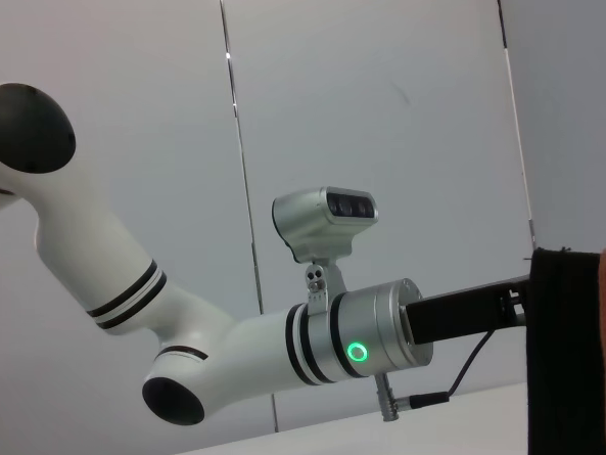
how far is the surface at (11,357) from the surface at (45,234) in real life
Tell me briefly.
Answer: The surface at (45,234) and the surface at (11,357) are 421 mm apart.
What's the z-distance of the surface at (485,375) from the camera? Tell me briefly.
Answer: The surface at (485,375) has a depth from the camera of 881 mm.
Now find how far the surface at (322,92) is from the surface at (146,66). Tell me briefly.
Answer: The distance of the surface at (146,66) from the surface at (322,92) is about 237 mm.
